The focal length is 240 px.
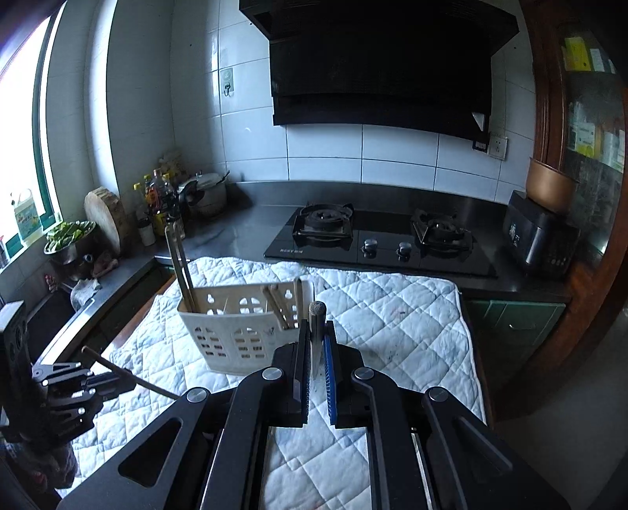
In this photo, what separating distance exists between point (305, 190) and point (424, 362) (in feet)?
2.941

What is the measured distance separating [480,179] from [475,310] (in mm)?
648

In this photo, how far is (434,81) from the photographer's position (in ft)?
2.038

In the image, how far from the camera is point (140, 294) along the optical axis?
719 mm

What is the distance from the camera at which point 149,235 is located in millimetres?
844

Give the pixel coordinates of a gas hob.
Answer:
[377,239]

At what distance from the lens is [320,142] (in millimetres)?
955

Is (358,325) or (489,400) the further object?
(358,325)

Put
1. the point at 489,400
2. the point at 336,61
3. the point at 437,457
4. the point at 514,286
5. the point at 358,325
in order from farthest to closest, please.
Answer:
the point at 336,61 > the point at 514,286 > the point at 358,325 > the point at 489,400 > the point at 437,457

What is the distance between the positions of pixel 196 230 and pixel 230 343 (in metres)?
0.769

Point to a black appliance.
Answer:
(542, 239)

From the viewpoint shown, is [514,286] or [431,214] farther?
[431,214]

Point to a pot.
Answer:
[208, 196]

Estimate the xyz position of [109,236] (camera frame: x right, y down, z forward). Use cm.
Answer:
(-82.2, -12.4, 71.3)

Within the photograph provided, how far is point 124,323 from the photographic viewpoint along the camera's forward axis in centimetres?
63.7

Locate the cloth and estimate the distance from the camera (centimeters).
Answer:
(393, 314), 47.9 centimeters

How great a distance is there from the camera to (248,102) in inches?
35.29

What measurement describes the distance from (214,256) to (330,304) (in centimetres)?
44.9

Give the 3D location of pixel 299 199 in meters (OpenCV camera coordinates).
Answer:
(-0.064, -0.318, 1.094)

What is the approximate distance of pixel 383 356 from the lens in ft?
1.303

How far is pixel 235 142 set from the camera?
1.018 metres
